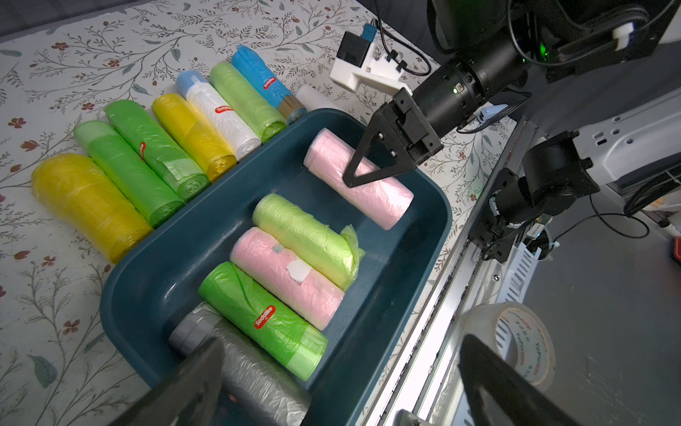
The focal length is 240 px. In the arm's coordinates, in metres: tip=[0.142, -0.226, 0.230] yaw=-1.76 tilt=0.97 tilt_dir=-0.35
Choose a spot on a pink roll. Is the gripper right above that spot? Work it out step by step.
Pink roll: at (383, 203)
Where the gripper would land: (301, 347)
Error right in the picture: about 0.077 m
Error up in the picture: about 0.133 m
Picture right, in the arm's axes = (cos(yaw), sin(yaw)) = (cos(-1.76), sin(-1.76)) = (-0.188, -0.982)
Picture up, in the arm's axes = (-sin(yaw), cos(yaw)) = (0.982, -0.188)
Move = error right * picture right + error up * picture up = 0.077 * (-0.188, -0.982) + 0.133 * (0.982, -0.188) = (0.116, -0.101) m
Target = tip + move = (0.142, -0.226) + (0.116, -0.101) = (0.258, -0.327) m
Distance to move = sqrt(0.116^2 + (-0.101)^2) = 0.154 m
Lined up (within 0.02 m)? 0.154 >= 0.02, so no
